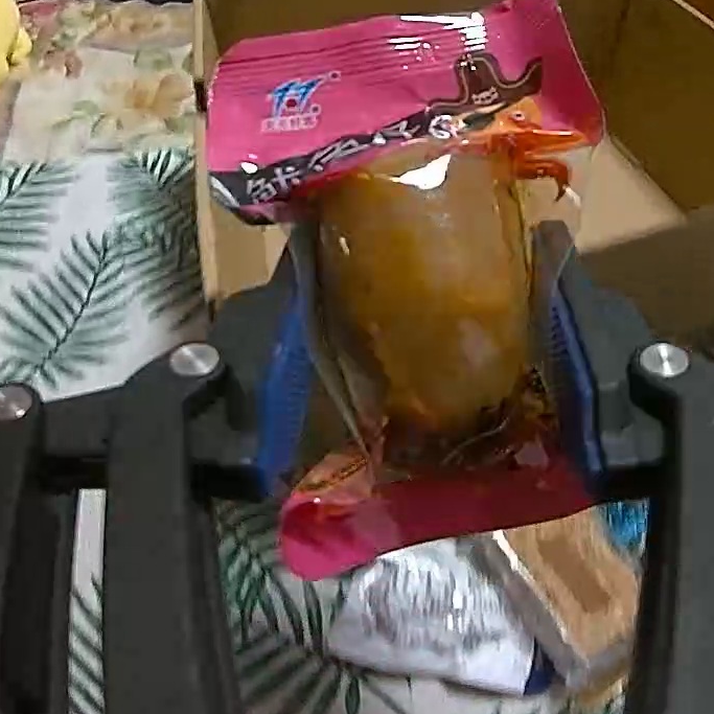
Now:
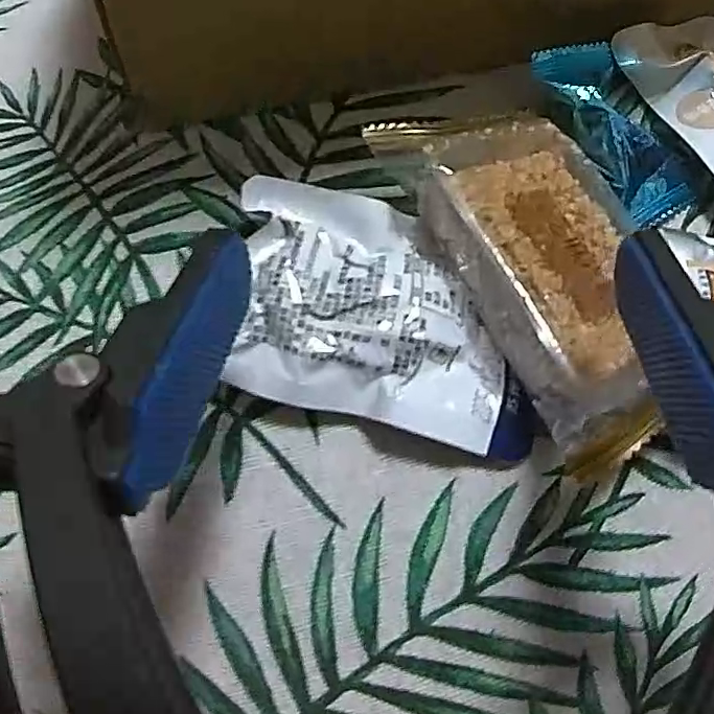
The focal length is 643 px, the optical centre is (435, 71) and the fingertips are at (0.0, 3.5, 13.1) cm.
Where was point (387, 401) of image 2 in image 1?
[458, 667]
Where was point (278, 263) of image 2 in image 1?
[384, 587]
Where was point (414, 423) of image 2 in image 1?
[475, 679]
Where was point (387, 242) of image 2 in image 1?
[454, 566]
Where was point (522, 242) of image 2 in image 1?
[547, 568]
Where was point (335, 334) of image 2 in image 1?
[423, 630]
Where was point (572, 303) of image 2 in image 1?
[578, 603]
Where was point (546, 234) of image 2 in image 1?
[562, 562]
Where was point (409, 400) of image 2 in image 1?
[472, 666]
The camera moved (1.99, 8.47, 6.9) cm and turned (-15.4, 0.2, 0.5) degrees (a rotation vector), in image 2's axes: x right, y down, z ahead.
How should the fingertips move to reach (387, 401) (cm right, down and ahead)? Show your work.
Same point in image 1: (458, 667)
Lens distortion: too large to triangulate
Estimated depth ≈ 13.2 cm
Right of the camera ≈ -1.1 cm
Down from the camera ≈ 7.5 cm
From the fingertips = (right, down, depth) - fingertips = (-1.1, 7.5, 13.2) - (0.0, 3.5, 13.1) = (-1.1, 4.0, 0.1) cm
Would closing now pinch that exact spot? no
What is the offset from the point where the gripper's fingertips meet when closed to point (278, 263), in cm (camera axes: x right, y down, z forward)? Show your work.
Same point in image 1: (384, 587)
Lens distortion: large, but it has little effect on this depth
Corrected for the turn = (384, 587) rotated by (15.4, -0.2, -0.5) degrees = (393, 349)
Parallax in x = 393 - 278 = 115 px
Pixels from centre = 393 - 435 = -42 px
Depth = (focal length × move right - pixels from centre × move ahead) / parallax = (643 × 1.99 - (-42) × 6.9) / 115 = (1279.57 - (-289.8)) / 115 = 1569.37 / 115 = 13.6 cm
Right of the camera ≈ -3.5 cm
Down from the camera ≈ 4.3 cm
From the fingertips = (right, down, depth) - fingertips = (-3.5, 4.3, 13.6) - (0.0, 3.5, 13.1) = (-3.5, 0.8, 0.5) cm
Would closing now pinch that exact spot? maybe
